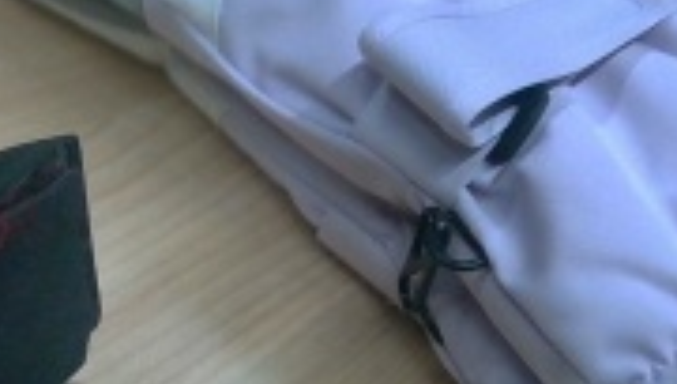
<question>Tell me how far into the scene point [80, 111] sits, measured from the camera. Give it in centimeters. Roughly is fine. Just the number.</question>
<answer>22</answer>
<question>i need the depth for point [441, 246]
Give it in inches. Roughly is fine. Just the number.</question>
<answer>6</answer>
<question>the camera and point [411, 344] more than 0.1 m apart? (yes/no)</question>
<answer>yes</answer>
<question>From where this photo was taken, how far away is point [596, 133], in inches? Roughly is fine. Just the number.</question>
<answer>6</answer>
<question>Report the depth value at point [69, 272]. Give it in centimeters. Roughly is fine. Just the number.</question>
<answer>8</answer>
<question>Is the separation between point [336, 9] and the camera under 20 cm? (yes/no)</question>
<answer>yes</answer>
